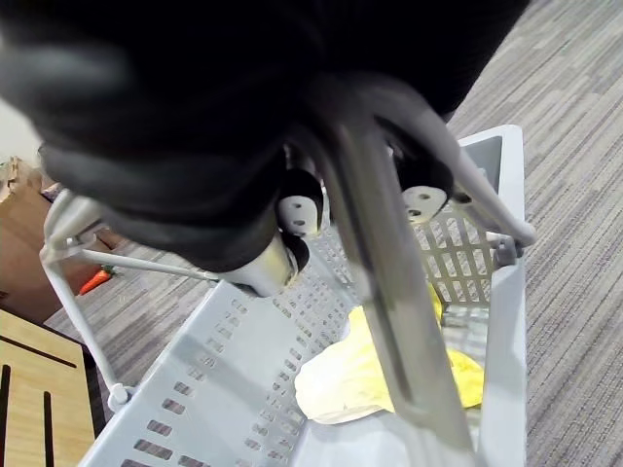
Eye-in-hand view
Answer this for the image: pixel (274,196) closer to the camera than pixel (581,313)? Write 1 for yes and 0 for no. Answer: 1
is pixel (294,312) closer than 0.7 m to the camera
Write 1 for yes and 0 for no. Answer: 1
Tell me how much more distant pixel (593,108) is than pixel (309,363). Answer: Roughly 0.471 m farther from the camera.
